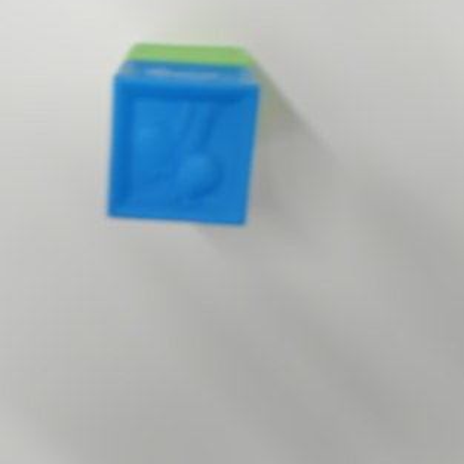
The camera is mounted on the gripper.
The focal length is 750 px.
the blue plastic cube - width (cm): 5.2
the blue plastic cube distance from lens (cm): 27.3
